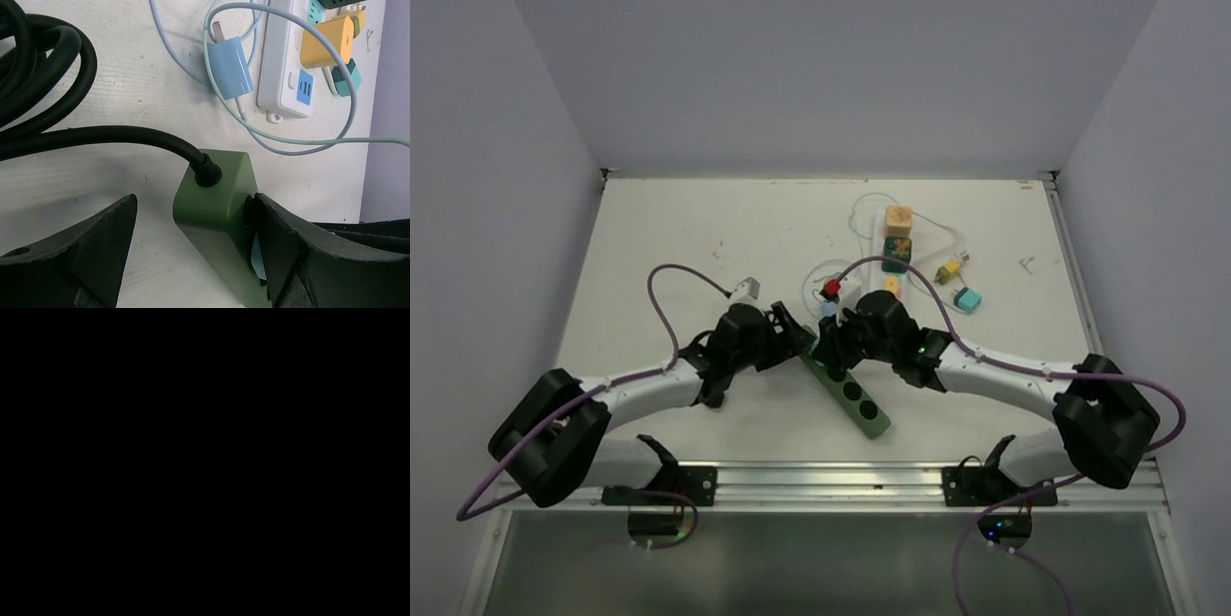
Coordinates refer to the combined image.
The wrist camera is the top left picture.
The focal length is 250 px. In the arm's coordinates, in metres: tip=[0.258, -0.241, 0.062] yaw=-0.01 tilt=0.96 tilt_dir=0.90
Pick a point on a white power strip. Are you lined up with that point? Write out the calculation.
White power strip: pixel (288, 77)
Where the gripper would land if lowered vertically: (195, 197)
Error right in the picture ~ 0.143 m
Error up in the picture ~ 0.089 m
Picture right, in the arm's axes = (cos(yaw), sin(yaw)) = (cos(-0.01), sin(-0.01)) = (1.000, -0.010)
Picture up, in the arm's axes = (-sin(yaw), cos(yaw)) = (0.010, 1.000)
Move = error right * picture right + error up * picture up = 0.143 * (1.000, -0.010) + 0.089 * (0.010, 1.000) = (0.144, 0.088) m
Goal = tip + move = (0.258, -0.241) + (0.144, 0.088) = (0.402, -0.153) m
Distance to move = sqrt(0.144**2 + 0.088**2) = 0.169 m
Lined up (within 0.02 m)? 0.169 >= 0.02, so no
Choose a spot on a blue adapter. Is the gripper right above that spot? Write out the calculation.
Blue adapter: pixel (228, 67)
Where the gripper would land if lowered vertically: (195, 197)
Error right in the picture ~ 0.048 m
Error up in the picture ~ 0.083 m
Picture right, in the arm's axes = (cos(yaw), sin(yaw)) = (cos(-0.01), sin(-0.01)) = (1.000, -0.010)
Picture up, in the arm's axes = (-sin(yaw), cos(yaw)) = (0.010, 1.000)
Move = error right * picture right + error up * picture up = 0.048 * (1.000, -0.010) + 0.083 * (0.010, 1.000) = (0.049, 0.083) m
Goal = tip + move = (0.258, -0.241) + (0.049, 0.083) = (0.307, -0.158) m
Distance to move = sqrt(0.049**2 + 0.083**2) = 0.096 m
Lined up (within 0.02 m)? 0.096 >= 0.02, so no
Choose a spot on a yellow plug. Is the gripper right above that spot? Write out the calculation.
Yellow plug: pixel (316, 50)
Where the gripper would land if lowered vertically: (195, 197)
Error right in the picture ~ 0.167 m
Error up in the picture ~ 0.117 m
Picture right, in the arm's axes = (cos(yaw), sin(yaw)) = (cos(-0.01), sin(-0.01)) = (1.000, -0.010)
Picture up, in the arm's axes = (-sin(yaw), cos(yaw)) = (0.010, 1.000)
Move = error right * picture right + error up * picture up = 0.167 * (1.000, -0.010) + 0.117 * (0.010, 1.000) = (0.168, 0.115) m
Goal = tip + move = (0.258, -0.241) + (0.168, 0.115) = (0.426, -0.126) m
Distance to move = sqrt(0.168**2 + 0.115**2) = 0.204 m
Lined up (within 0.02 m)? 0.204 >= 0.02, so no
